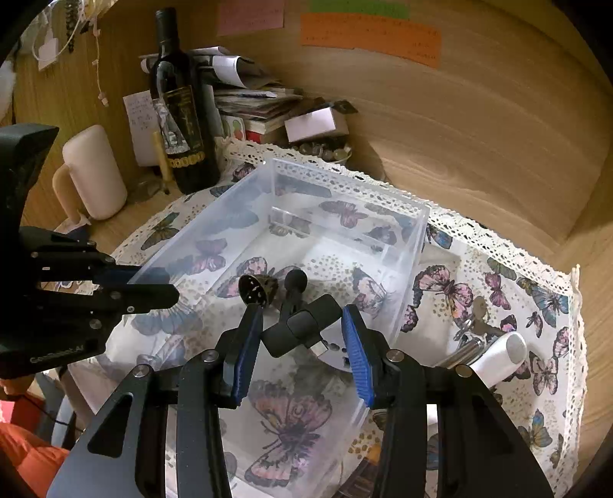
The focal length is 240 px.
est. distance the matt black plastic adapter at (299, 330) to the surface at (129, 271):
4.7 in
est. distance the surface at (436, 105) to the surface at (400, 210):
7.7 in
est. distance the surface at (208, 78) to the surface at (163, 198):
7.8 in
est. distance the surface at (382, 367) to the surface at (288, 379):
4.3 in
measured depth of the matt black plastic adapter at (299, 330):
4.4 in
